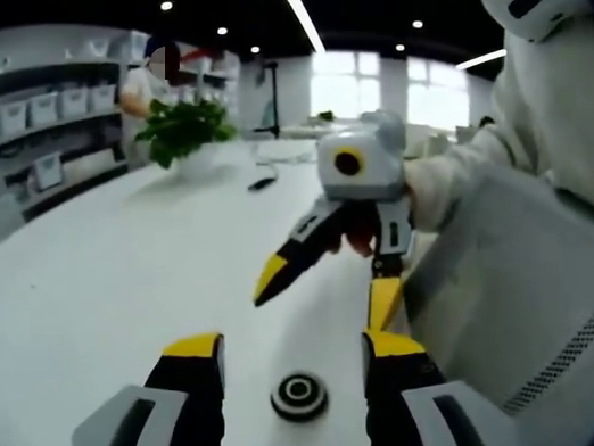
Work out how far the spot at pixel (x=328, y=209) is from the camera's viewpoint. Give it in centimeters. 23.3 cm
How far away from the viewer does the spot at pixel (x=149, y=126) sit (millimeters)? 642 mm
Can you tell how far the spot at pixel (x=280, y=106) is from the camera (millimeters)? 4895 mm
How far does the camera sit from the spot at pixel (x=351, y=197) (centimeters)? 22.8 cm
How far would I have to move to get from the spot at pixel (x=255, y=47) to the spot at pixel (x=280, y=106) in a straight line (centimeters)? 155.5 cm
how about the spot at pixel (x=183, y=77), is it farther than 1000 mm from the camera Yes
